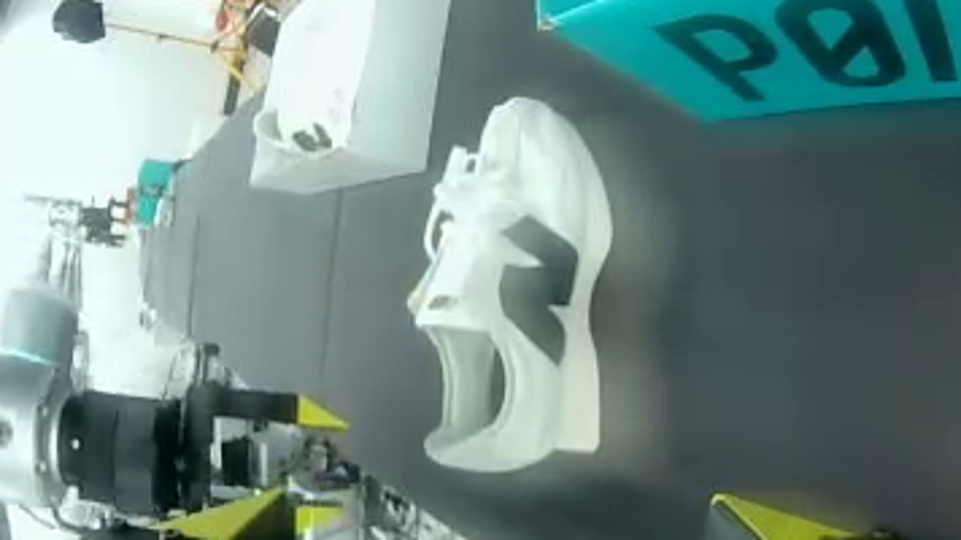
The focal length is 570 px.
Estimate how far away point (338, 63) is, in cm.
73.8
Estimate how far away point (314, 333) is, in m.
0.828
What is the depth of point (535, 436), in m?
0.393
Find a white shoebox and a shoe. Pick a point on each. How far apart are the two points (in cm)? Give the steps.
White shoebox: at (349, 128), depth ≈ 55.3 cm
Shoe: at (516, 230), depth ≈ 40.0 cm
Difference across the image ≈ 21.1 cm
Depth difference = 55.3 − 40.0 = 15.3 cm
Distance = √(difference across the image² + depth difference²) = √(21.1² + 15.3²) = 26.1 cm
